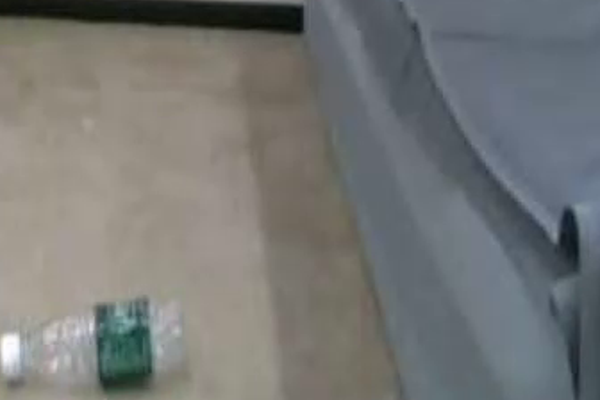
Depth to the bottle at [113, 347], please. Use millimetres. No need to be exact. Use a full sentence. The z-distance from the camera to the bottle at [113, 347] is 858mm.
How much does the bottle at [113, 347] measure along its longest side, in millimetres? No need to be exact. Use a full sentence. The true length of the bottle at [113, 347], not its pixel size, is 177mm.
